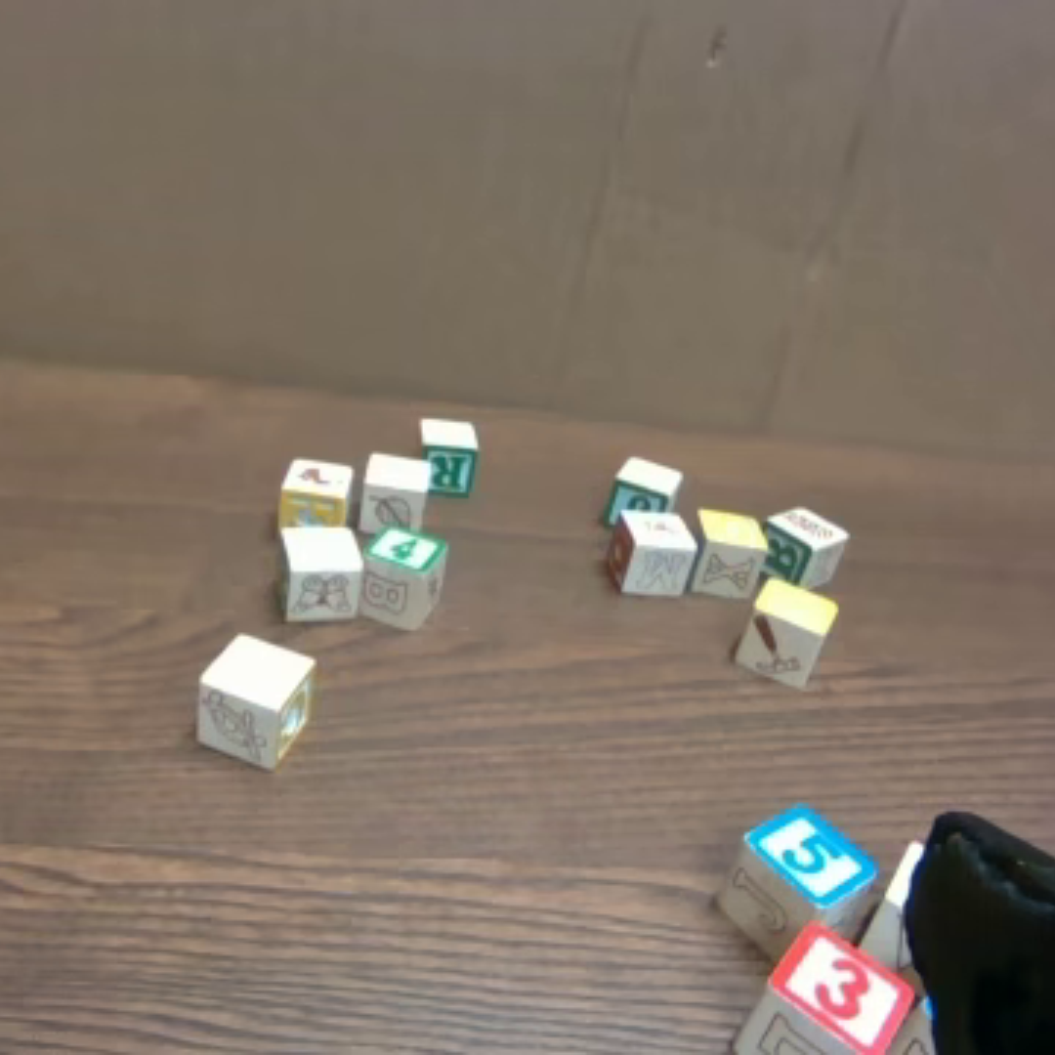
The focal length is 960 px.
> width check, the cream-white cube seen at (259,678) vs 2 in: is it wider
nope
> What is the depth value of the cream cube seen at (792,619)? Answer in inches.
About 16 in from the camera.
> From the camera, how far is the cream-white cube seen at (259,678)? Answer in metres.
0.32 m from the camera.
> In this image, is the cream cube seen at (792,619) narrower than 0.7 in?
nope
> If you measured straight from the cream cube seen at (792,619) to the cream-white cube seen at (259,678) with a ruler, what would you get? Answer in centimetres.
About 23 cm apart.
